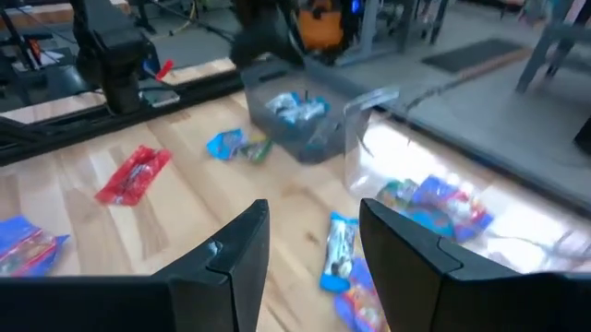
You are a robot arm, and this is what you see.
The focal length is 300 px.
Prompt: will need to grip the blue-and-white candy, how wide is it
Response: ~2.9 centimetres

Prompt: How far into the scene is the blue-and-white candy, counting from the camera?
Response: ~31.2 centimetres

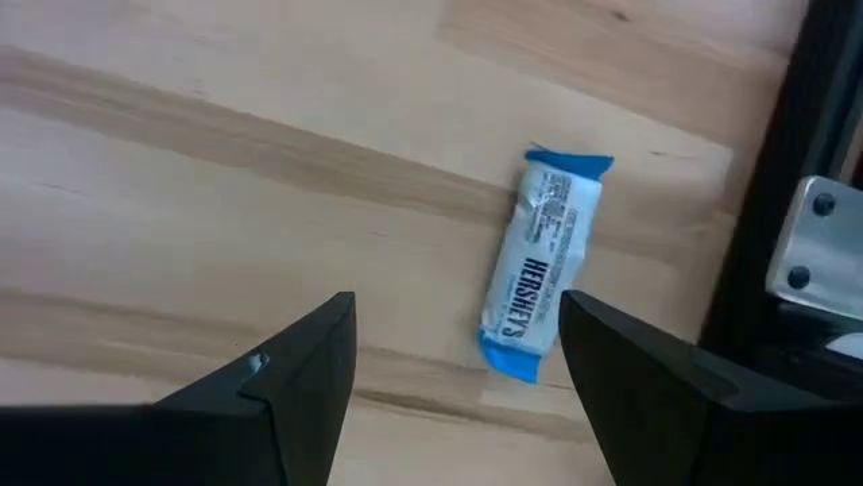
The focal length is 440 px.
Prompt: will need to grip the blue-and-white candy bar, how wide is it
Response: ~3.0 centimetres

Prompt: How far into the scene is the blue-and-white candy bar, counting from the camera?
Response: ~16.5 centimetres

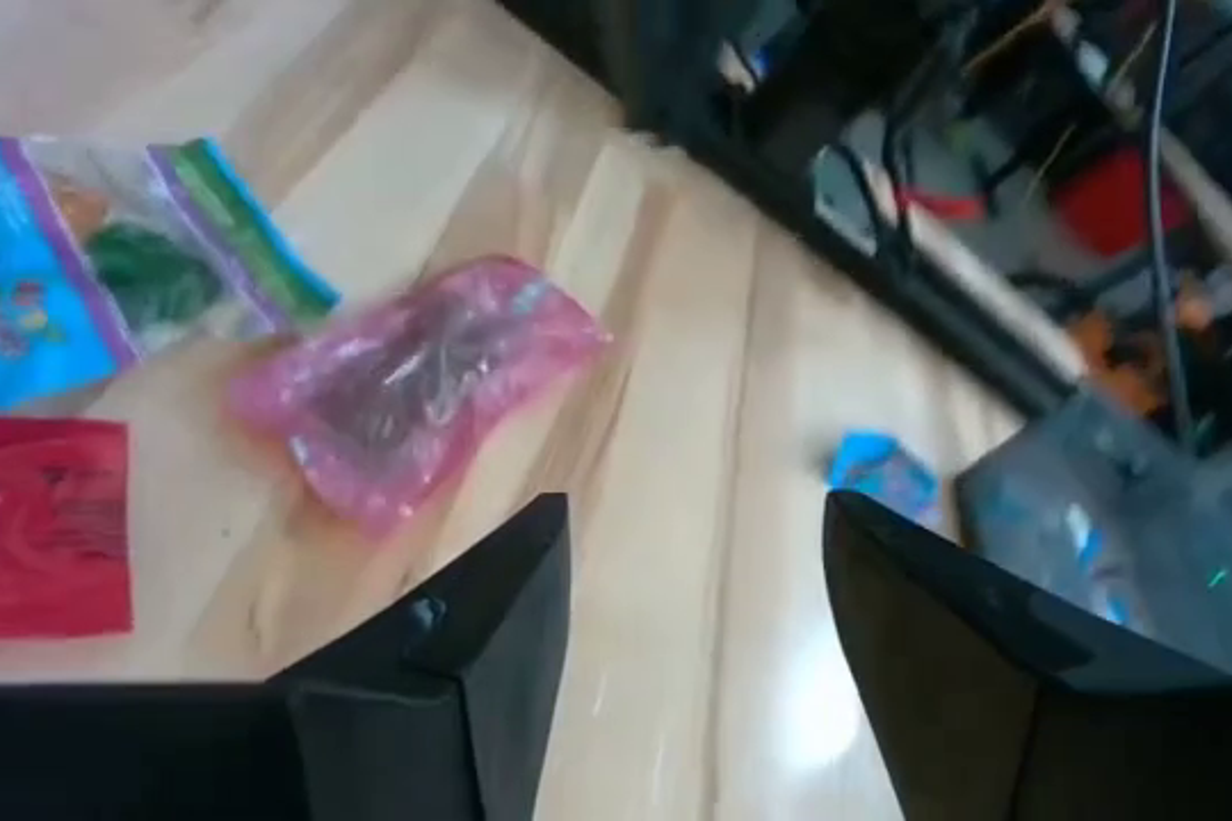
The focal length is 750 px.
Prompt: will need to grip the pink crinkled wrapped sweet, how wide is it
Response: ~5.4 centimetres

Prompt: How far into the scene is the pink crinkled wrapped sweet, counting from the camera?
Response: ~22.6 centimetres

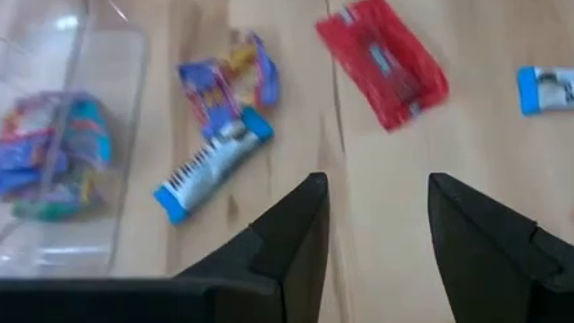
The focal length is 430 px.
Prompt: will need to grip the red candy, how wide is it
Response: ~5.8 centimetres

Prompt: How far into the scene is the red candy, counting from the camera?
Response: ~31.9 centimetres

